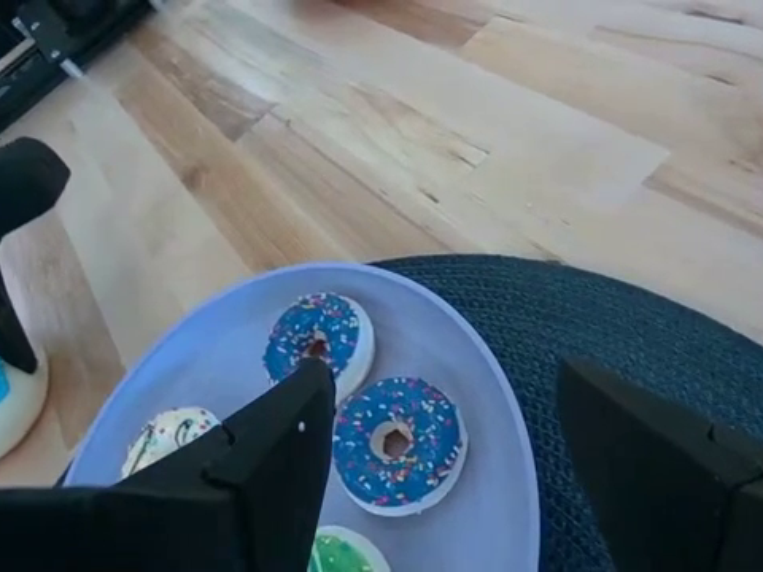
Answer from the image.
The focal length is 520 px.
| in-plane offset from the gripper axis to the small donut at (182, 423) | left: 10 centimetres, down: 7 centimetres |
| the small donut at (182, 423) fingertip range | 15 centimetres |
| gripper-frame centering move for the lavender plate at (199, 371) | left: 10 centimetres, down: 6 centimetres |
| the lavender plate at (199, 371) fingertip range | 17 centimetres |
